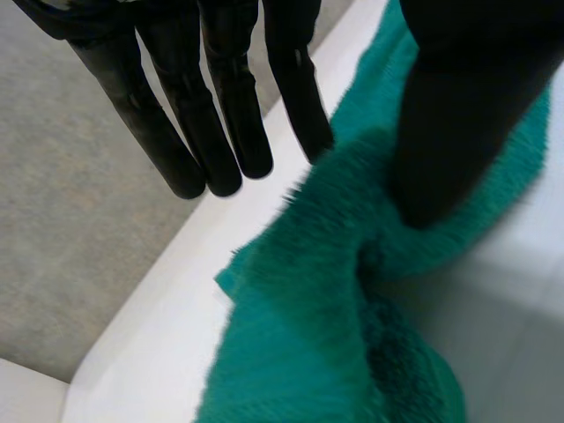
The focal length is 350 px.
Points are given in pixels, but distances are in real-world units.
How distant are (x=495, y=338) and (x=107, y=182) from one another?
55.8 centimetres

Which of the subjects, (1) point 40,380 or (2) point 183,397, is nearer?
(2) point 183,397

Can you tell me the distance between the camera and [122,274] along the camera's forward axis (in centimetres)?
57.4

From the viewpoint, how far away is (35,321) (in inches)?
20.79

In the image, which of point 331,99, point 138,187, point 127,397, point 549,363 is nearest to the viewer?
point 549,363

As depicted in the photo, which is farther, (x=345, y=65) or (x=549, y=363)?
(x=345, y=65)

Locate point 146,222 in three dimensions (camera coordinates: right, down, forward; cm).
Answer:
(-22.9, 1.4, 58.1)

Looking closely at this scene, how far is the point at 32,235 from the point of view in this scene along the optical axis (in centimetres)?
51.1

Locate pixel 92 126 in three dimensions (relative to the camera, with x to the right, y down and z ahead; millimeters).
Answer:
(-292, -135, 526)

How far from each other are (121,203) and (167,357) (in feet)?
1.03

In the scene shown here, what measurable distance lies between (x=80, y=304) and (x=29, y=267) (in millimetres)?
93

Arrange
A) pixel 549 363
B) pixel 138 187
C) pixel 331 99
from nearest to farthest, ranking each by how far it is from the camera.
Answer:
pixel 549 363 → pixel 331 99 → pixel 138 187

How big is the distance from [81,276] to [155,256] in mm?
115

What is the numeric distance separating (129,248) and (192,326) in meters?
0.30

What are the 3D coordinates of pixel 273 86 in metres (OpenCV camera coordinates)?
(-0.017, -0.238, 0.645)

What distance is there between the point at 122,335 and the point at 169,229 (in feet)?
0.61

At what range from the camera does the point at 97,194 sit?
0.54 m

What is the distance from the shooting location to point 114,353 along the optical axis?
46.4 centimetres

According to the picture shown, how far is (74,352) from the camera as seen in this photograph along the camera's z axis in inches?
21.95

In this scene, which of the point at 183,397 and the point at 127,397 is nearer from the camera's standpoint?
the point at 183,397

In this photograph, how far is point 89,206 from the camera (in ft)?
1.77

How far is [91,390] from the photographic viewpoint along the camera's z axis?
44.3cm

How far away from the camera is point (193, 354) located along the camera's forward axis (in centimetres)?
30.2
